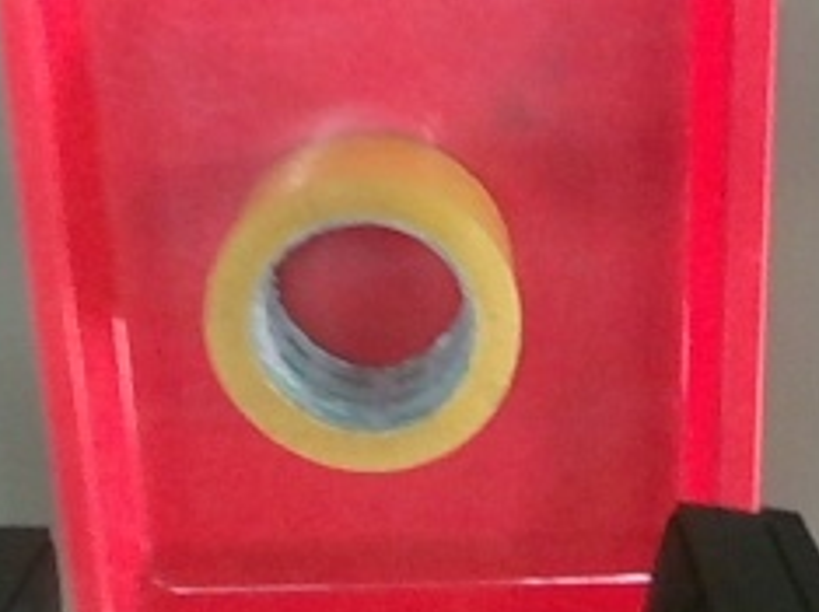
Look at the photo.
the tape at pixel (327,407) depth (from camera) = 489 millimetres
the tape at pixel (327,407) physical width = 106 millimetres
